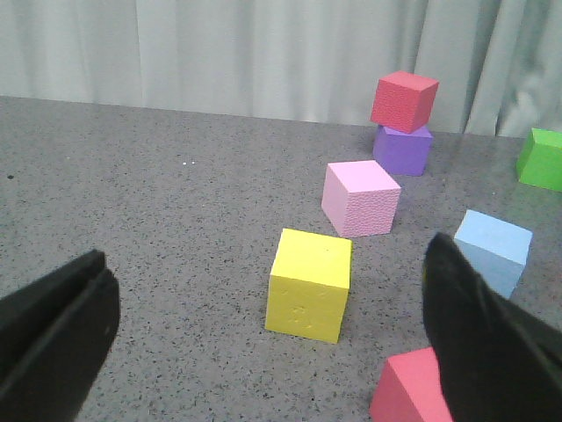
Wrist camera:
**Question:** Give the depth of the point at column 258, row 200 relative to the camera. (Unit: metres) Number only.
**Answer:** 0.520

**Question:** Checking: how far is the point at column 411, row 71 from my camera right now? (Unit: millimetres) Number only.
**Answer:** 708

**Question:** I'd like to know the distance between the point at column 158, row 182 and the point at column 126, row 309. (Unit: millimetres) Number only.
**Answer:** 208

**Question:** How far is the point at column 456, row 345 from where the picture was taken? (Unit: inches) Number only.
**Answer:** 3.5

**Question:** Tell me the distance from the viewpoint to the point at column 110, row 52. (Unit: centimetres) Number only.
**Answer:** 69.4

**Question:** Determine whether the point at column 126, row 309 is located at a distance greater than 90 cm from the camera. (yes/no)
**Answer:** No.

